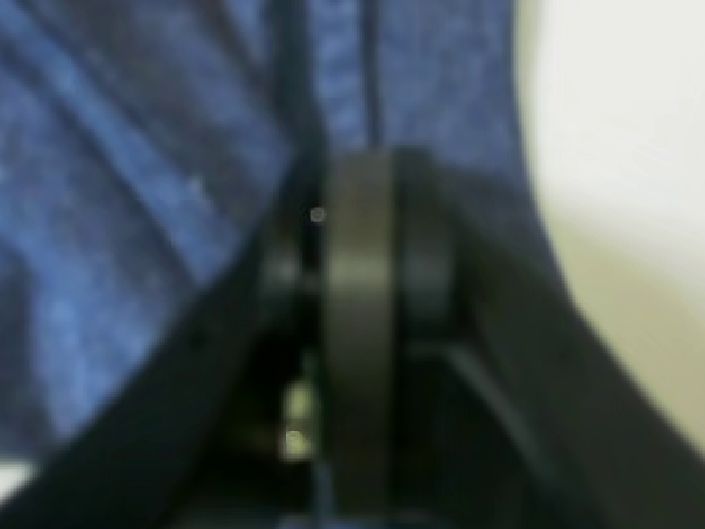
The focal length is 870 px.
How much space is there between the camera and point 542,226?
4.62 inches

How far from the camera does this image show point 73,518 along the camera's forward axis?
0.208 ft

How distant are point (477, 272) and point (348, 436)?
0.02 metres

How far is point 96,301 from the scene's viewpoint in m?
0.12

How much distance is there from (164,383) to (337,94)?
5.5cm

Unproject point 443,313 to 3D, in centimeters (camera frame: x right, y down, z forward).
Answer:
(0.9, 0.5, 8.8)

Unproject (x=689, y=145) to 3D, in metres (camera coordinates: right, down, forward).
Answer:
(0.044, -0.015, 0.111)

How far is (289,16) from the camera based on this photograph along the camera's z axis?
123mm

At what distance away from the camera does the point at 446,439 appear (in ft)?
0.30

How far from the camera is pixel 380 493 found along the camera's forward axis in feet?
0.32

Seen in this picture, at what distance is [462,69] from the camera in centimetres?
11.6

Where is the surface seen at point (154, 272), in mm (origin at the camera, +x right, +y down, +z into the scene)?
(-27, 1, 122)

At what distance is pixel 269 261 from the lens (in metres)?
0.10

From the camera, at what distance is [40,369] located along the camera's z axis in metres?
0.13

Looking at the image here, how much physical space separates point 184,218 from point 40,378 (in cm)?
3.1

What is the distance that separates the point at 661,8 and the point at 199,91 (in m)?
0.06

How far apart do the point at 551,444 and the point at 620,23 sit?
0.07 meters
